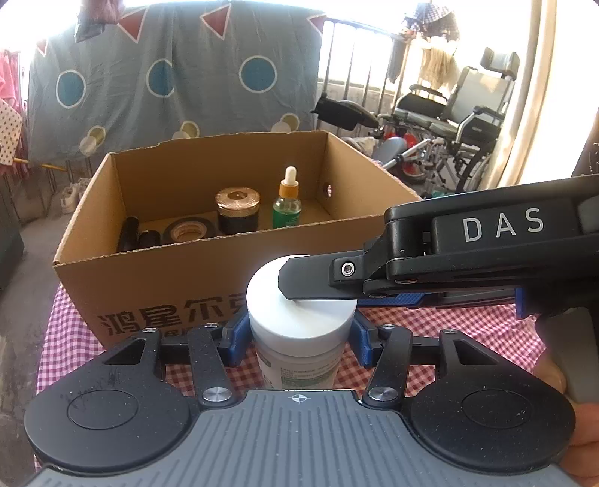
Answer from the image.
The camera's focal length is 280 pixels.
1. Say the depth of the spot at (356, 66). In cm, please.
143.1
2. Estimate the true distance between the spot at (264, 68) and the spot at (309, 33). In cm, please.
32.1
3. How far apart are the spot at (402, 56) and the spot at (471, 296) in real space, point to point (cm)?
191.7
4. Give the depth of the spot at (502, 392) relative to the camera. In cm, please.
5.2
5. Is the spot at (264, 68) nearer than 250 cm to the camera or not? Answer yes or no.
Yes.
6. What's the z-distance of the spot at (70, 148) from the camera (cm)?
107.2
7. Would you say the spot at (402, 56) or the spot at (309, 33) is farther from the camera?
spot at (402, 56)
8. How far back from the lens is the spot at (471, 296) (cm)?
11.2
